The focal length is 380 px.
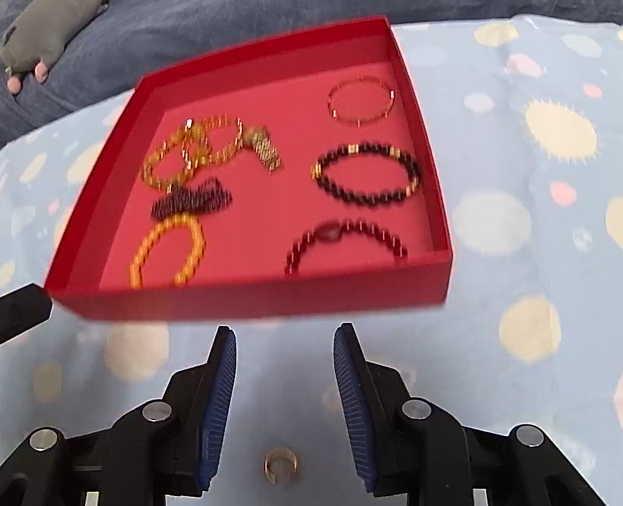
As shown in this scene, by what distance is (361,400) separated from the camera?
86 millimetres

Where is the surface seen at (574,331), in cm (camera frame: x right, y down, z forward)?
(13.6, 4.1, 16.1)

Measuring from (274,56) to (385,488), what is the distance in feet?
1.102

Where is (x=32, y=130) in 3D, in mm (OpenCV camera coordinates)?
(-819, -363, 873)

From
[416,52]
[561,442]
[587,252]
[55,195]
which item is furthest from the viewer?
[55,195]

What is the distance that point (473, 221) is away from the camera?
0.693ft

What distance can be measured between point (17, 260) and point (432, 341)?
0.385 metres

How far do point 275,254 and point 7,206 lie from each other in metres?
0.397

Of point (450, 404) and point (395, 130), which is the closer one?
point (450, 404)

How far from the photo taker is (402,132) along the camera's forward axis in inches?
10.29

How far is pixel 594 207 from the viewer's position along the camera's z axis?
0.631ft

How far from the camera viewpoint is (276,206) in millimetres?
254

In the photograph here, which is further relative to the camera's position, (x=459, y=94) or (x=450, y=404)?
(x=459, y=94)

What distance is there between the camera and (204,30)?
0.712 m

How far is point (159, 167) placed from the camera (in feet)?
1.022

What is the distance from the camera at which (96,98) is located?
2.686ft

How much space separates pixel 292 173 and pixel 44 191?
30.9 cm

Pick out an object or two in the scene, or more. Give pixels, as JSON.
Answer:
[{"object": "small metal ring", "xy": [279, 465]}]
